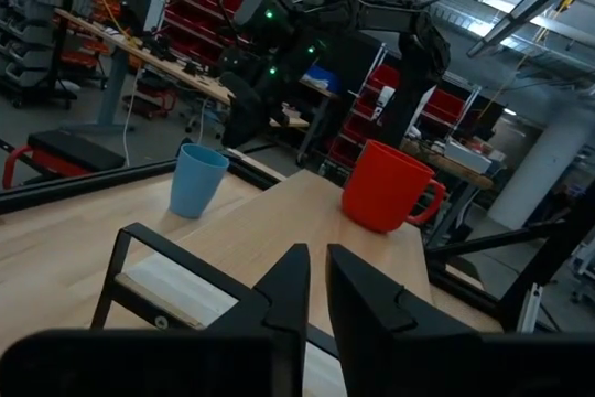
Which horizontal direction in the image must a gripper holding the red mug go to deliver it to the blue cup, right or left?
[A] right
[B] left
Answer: B
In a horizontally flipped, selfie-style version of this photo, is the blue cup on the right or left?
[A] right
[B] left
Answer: A
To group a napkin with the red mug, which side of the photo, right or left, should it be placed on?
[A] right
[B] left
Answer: A
